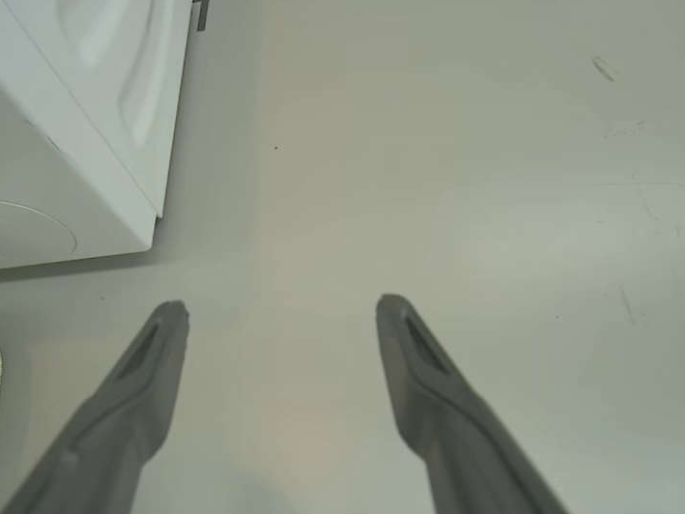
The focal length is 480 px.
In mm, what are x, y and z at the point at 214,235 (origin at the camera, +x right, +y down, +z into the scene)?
(-128, -21, 471)

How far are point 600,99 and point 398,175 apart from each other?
8.33 inches

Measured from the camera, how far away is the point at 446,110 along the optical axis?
0.515m

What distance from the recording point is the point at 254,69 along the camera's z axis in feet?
1.928

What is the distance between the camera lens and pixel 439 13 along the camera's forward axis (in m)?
0.594

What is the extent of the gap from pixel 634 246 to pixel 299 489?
328 mm

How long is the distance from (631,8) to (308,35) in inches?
14.26

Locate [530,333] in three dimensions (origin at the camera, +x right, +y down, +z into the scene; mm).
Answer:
(144, 60, 392)

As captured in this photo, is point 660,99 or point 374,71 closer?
point 660,99

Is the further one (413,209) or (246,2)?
(246,2)

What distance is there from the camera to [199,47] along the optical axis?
621 millimetres

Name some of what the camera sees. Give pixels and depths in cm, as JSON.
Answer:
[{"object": "white washing machine", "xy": [52, 49], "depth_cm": 30.7}]

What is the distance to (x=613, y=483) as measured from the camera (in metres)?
0.337

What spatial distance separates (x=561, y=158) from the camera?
0.469 m

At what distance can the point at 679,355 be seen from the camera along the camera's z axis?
1.224 feet

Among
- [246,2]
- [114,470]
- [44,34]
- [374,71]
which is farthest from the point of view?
[246,2]

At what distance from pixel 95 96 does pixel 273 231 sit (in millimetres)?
196

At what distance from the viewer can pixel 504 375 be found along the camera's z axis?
1.242ft
